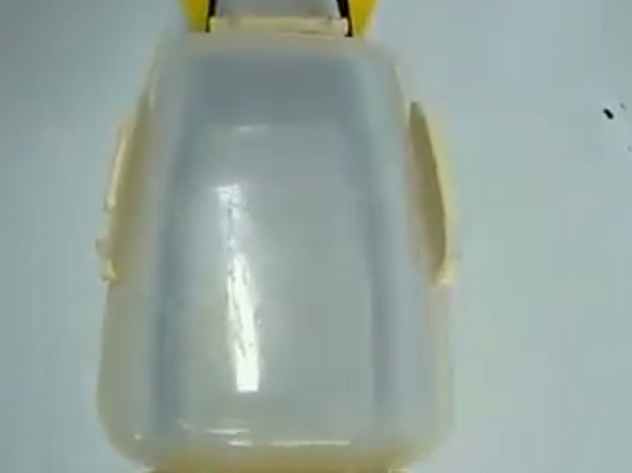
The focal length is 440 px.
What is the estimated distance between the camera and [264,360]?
0.544 feet

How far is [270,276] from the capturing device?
0.604 feet

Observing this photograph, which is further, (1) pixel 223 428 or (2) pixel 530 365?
(2) pixel 530 365

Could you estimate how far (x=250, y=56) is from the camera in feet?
0.79

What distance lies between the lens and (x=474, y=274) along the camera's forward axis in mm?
223

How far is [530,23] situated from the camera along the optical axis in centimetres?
34.2

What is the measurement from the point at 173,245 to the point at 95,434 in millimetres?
96

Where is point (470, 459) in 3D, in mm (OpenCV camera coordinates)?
(78, 107, 183)

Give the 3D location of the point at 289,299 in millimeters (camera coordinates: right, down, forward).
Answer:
(-11, 26, 180)

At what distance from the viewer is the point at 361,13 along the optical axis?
18.5 cm

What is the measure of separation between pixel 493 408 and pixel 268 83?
0.21 metres

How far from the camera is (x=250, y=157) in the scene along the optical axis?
215mm

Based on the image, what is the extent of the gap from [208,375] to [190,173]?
0.10 m

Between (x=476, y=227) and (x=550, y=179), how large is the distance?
3.10 inches

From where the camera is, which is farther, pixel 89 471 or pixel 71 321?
pixel 71 321

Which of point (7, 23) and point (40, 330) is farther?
point (7, 23)

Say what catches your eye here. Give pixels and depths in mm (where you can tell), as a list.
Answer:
- clear plastic food container [266, 256]
- round white table [579, 358]: 212 mm

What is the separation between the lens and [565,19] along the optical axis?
364 mm
